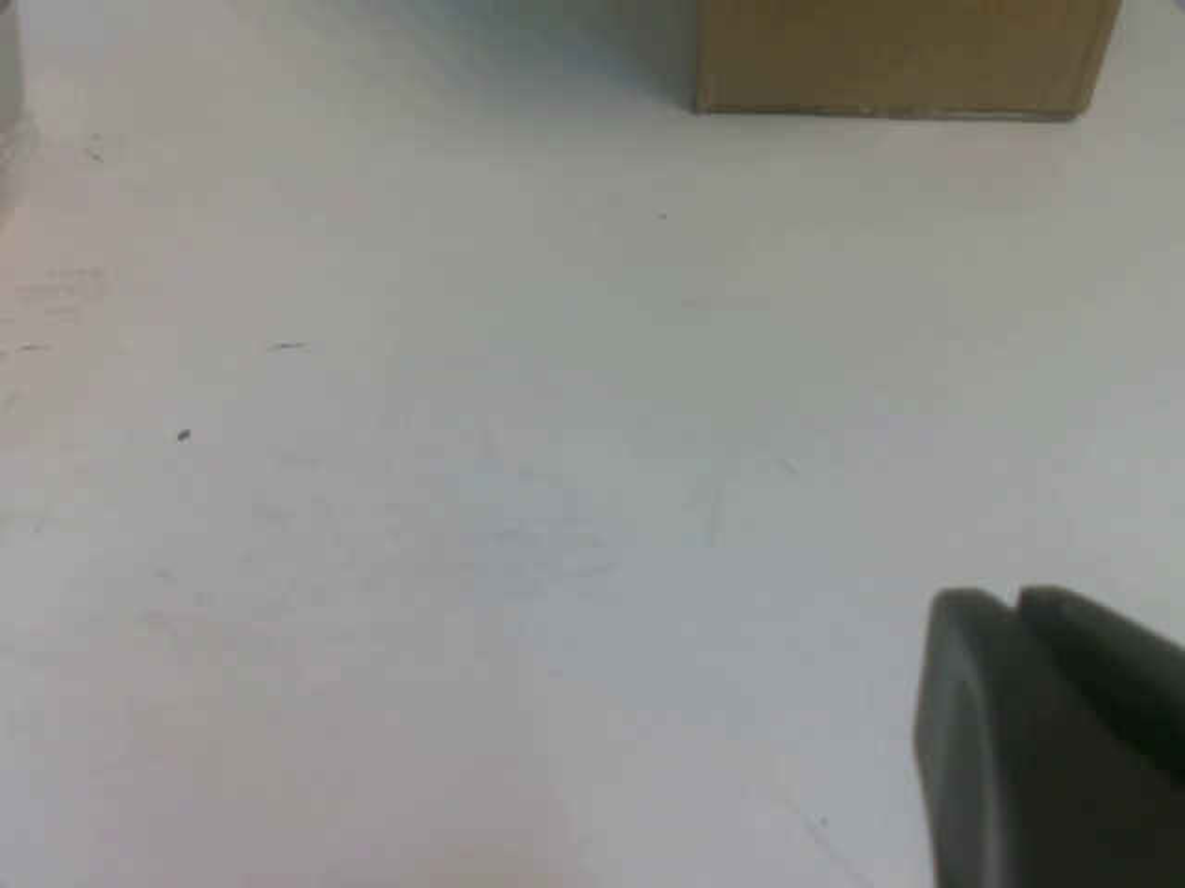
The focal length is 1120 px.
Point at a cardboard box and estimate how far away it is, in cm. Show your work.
Position in the image: (906, 58)
Edges: (697, 60), (1102, 60)
Size in the image = 1102 − 697 = 405 px
Physical size ≈ 15.4 cm
Depth = focal length × physical size ÷ size in the image = 1120 × 15.4 ÷ 405 = 42.6 cm
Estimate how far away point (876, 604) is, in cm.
27.9
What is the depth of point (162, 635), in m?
0.28
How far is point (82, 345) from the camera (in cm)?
37.1
